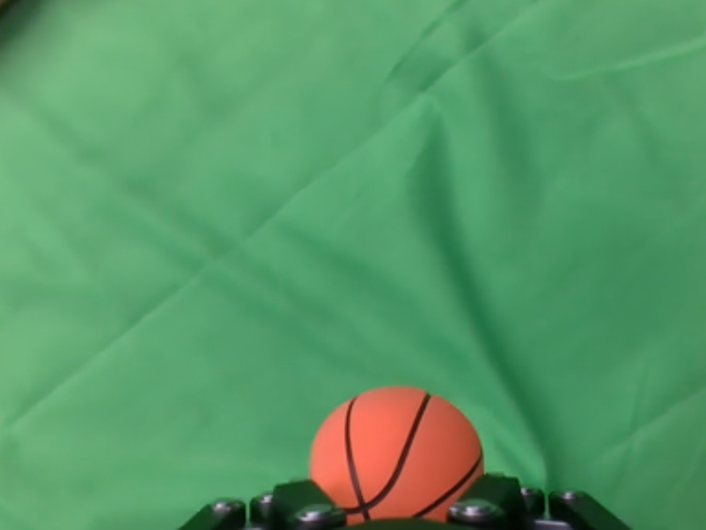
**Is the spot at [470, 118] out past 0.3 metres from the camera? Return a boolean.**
True

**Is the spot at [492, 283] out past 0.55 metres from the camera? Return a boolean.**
False

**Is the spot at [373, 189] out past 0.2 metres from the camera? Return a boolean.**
True

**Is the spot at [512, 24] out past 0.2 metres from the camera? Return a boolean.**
True

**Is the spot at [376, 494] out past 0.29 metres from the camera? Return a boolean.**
False

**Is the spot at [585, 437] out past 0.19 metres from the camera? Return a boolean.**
True

